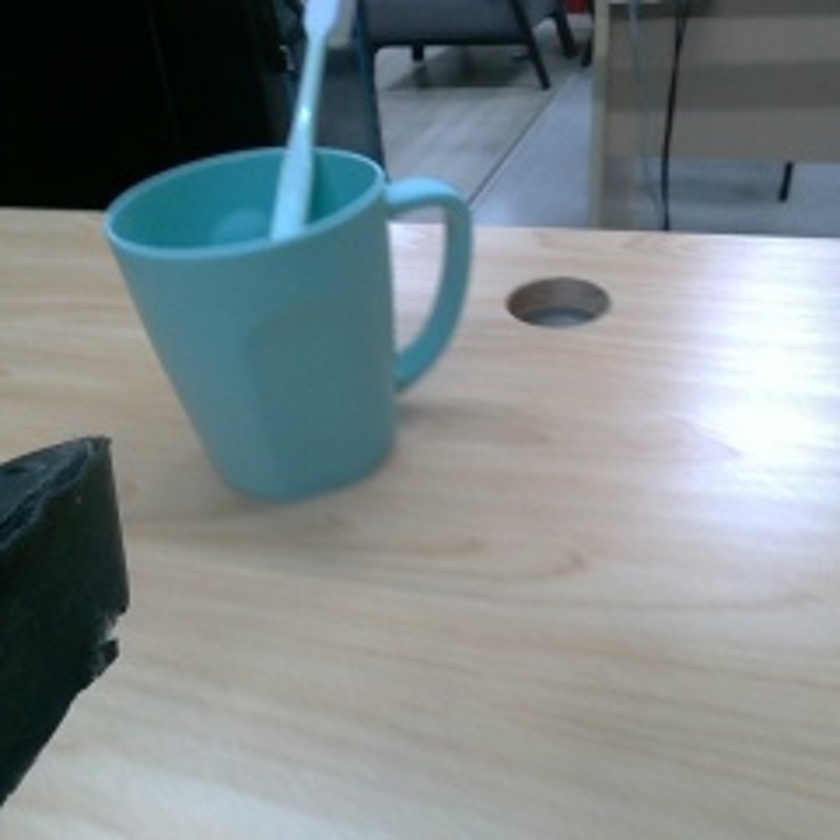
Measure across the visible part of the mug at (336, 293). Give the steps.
Real span ≈ 11.5 cm
Endpoints: (164, 366), (470, 238)
Span in the image = √((470 - 164)² + (366 - 238)²) = 332 px
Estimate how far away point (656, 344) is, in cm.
33.1
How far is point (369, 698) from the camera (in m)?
0.206
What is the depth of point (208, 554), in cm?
25.5
